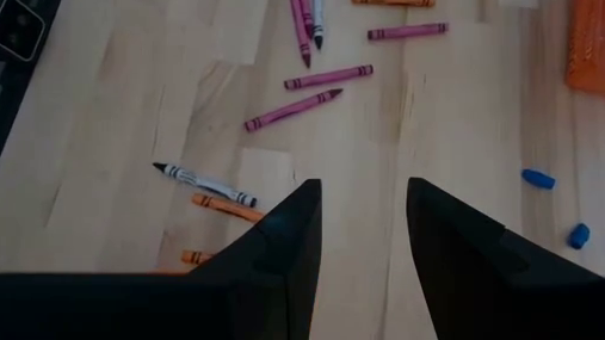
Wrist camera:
<question>aligned with the magenta crayon at (325, 97) within 2 centimeters? Reply YES or NO.</question>
<answer>NO</answer>
<question>How far apart sideways are the gripper tips and the grey-white crayon at (173, 172), and in what direction (cm)?</question>
<answer>My estimate is 13.5 centimeters left.</answer>
<question>Tell me the along-axis distance from the gripper's tips to the magenta crayon at (325, 97). (Unit: cm)</question>
<answer>Around 23.9 centimeters forward.</answer>
<question>How far to go forward till I'm level with the purple crayon at (364, 70) (cm)?</question>
<answer>Around 25.7 centimeters forward.</answer>
<question>Determine whether the gripper is lined up with the purple crayon at (364, 70) to a tolerance of 5 centimeters. Reply YES or NO.</question>
<answer>YES</answer>
